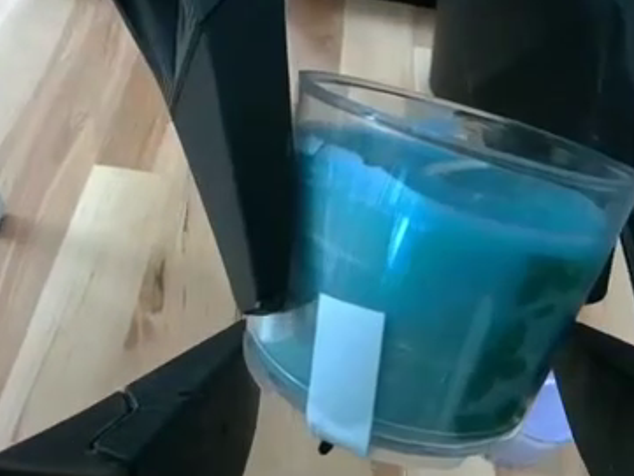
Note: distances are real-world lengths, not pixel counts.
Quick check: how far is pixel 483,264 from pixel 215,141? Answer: 37 millimeters.
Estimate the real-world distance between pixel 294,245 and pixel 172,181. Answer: 265 millimeters.
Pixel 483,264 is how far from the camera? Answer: 66 millimeters.
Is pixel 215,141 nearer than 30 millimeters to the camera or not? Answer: Nope.
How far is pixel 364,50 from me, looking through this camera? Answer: 418 millimeters.
